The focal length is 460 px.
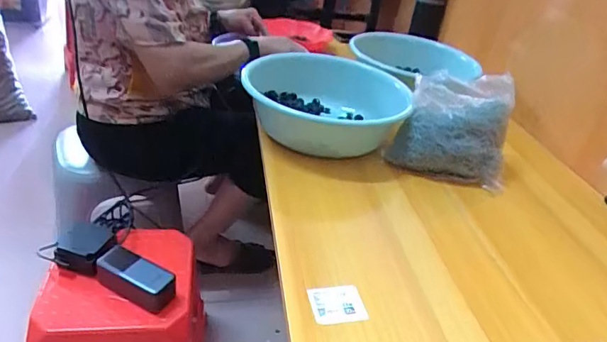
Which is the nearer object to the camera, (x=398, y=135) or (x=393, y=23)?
(x=398, y=135)

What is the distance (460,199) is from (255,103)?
0.381 metres

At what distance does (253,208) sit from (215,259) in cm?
19.4

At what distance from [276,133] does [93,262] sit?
14.38 inches

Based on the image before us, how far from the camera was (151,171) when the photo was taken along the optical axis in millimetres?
968

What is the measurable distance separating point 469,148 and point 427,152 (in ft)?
0.221

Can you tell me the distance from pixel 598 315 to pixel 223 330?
30.00 inches

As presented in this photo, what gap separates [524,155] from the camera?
79.7cm

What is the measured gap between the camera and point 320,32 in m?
1.505

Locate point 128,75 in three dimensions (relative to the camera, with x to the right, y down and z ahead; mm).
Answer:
(-326, -178, 858)

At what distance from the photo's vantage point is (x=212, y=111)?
981 millimetres

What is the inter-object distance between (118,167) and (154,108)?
0.175m

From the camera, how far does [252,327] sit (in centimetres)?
106.8

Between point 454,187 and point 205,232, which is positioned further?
point 205,232

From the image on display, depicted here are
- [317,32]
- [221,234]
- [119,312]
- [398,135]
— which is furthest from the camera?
[317,32]

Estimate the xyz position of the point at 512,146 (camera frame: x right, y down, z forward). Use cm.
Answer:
(36.1, -4.2, 79.6)

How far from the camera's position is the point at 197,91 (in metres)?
0.948

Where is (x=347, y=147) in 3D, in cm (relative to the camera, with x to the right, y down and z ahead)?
(7.5, -3.9, 78.4)

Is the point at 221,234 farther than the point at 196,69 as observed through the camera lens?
Yes

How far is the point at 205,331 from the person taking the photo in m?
1.035

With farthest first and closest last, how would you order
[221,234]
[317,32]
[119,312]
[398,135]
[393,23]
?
[393,23], [317,32], [221,234], [398,135], [119,312]

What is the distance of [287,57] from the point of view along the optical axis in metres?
0.887

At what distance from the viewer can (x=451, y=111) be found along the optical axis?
76.0 cm
